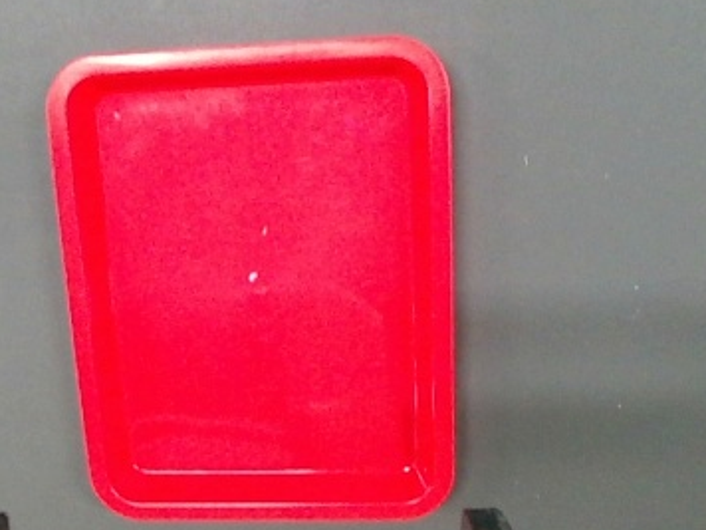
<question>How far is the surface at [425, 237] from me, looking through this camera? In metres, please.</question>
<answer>Approx. 0.521 m</answer>
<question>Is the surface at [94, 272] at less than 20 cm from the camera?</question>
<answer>Nope</answer>
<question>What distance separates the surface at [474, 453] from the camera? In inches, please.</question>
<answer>Approx. 22.5 in</answer>
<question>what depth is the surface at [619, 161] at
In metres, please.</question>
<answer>Approx. 0.527 m</answer>
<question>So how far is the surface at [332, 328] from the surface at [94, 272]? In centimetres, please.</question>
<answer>Approx. 17.4 cm</answer>
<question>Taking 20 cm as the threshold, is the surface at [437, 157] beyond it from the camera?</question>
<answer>Yep</answer>
